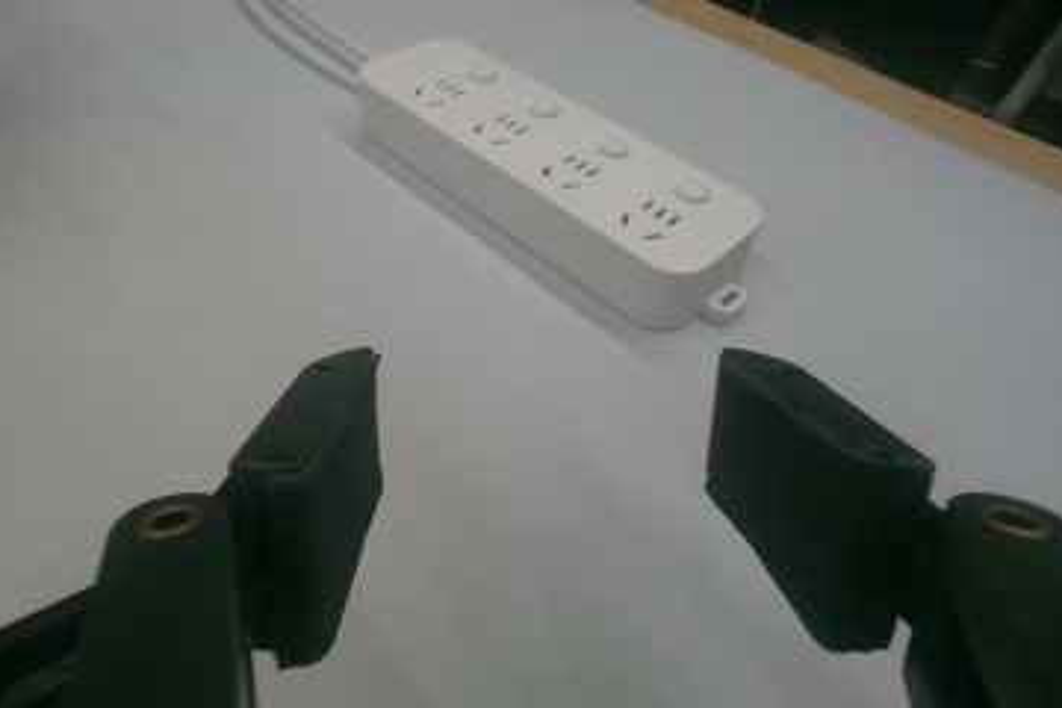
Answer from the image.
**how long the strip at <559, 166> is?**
About 0.200 meters

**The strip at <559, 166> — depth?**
About 0.267 meters

